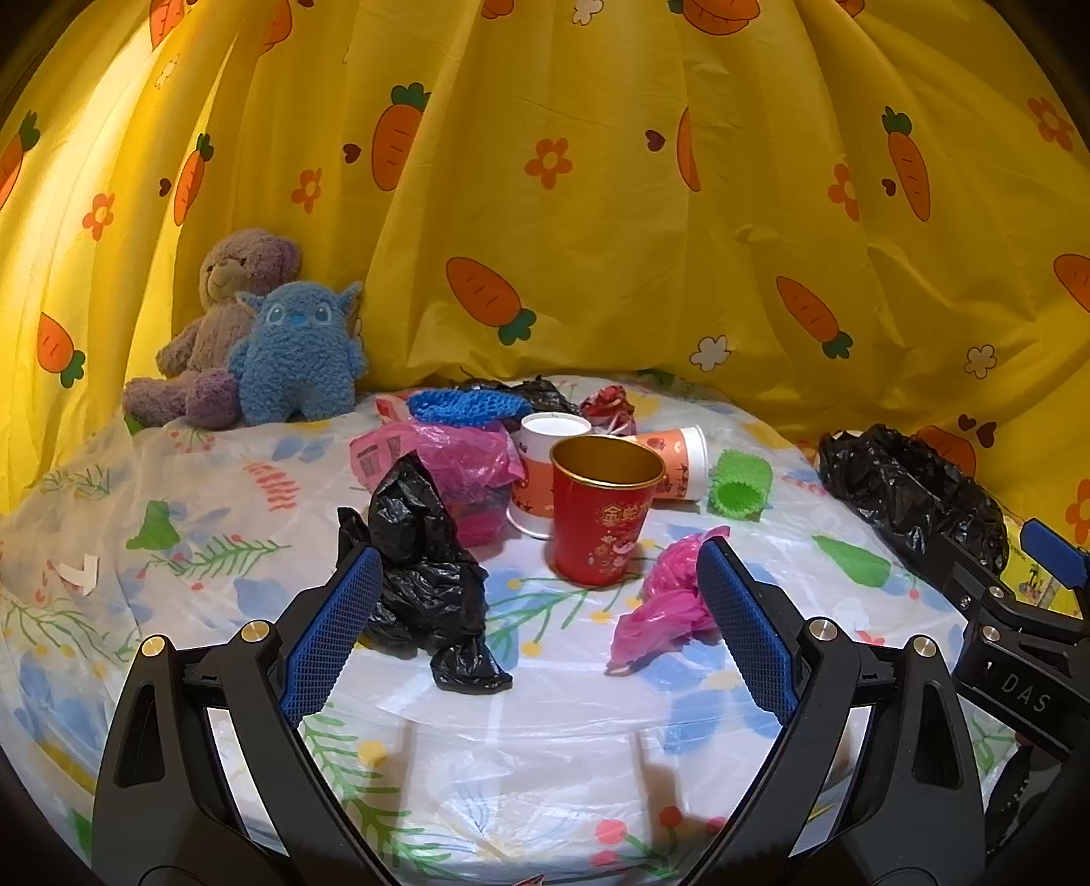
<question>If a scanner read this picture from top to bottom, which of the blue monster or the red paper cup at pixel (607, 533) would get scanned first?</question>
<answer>The blue monster</answer>
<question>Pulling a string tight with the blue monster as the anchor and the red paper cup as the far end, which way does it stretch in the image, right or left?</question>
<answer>Right</answer>
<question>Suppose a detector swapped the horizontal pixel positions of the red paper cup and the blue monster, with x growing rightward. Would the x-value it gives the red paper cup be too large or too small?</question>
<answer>Too small</answer>
